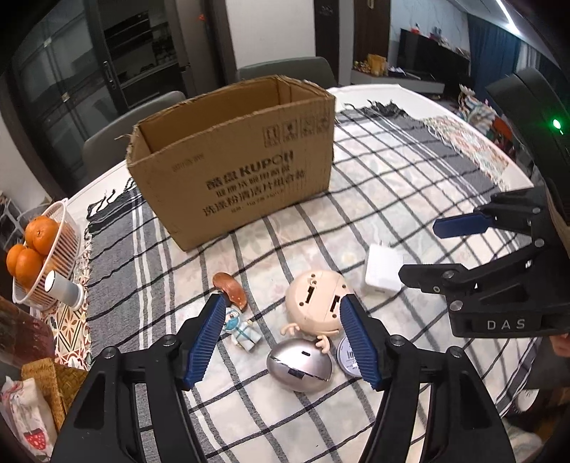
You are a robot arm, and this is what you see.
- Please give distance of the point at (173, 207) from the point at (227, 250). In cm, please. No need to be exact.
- 9 cm
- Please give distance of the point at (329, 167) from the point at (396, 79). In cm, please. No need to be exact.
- 285 cm
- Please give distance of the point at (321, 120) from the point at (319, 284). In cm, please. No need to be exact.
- 18 cm
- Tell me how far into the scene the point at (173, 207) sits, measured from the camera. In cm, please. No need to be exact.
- 22 cm
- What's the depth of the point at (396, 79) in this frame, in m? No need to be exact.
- 1.89 m
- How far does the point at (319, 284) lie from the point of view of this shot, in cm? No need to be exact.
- 21 cm
